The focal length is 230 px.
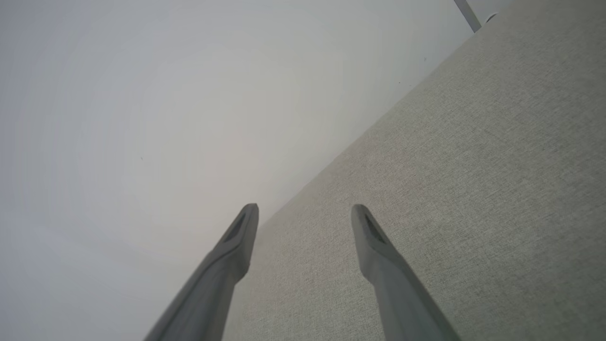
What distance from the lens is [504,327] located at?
0.420ft

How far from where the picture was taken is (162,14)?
460 mm

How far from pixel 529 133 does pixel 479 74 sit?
0.388ft

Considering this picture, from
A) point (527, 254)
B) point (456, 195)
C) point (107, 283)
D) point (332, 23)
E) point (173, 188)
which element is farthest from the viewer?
point (107, 283)

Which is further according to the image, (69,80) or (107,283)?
(107,283)

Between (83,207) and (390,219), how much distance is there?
37.97 inches

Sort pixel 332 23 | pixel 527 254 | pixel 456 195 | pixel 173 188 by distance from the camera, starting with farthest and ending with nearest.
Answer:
pixel 173 188 > pixel 332 23 > pixel 456 195 > pixel 527 254

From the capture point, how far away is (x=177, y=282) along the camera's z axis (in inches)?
36.81

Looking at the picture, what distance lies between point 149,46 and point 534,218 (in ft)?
2.15

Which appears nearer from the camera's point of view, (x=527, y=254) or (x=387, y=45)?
(x=527, y=254)

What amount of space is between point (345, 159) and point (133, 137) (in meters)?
0.56

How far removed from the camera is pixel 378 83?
0.52m

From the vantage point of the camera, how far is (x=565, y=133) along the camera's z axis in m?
0.15

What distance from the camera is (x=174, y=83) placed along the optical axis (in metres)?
0.53

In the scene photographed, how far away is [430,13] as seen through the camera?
0.45 metres

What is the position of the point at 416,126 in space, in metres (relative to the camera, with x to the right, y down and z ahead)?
(0.141, -0.054, 0.291)

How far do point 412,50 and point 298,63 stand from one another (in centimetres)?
23.7

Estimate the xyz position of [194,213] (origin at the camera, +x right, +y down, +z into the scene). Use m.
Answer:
(-0.345, 0.141, 0.745)

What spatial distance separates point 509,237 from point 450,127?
0.431ft

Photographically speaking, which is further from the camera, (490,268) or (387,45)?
(387,45)

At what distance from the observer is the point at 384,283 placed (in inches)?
2.86

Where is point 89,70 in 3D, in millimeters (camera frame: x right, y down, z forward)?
(-491, -226, 517)

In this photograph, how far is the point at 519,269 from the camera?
13.7 centimetres
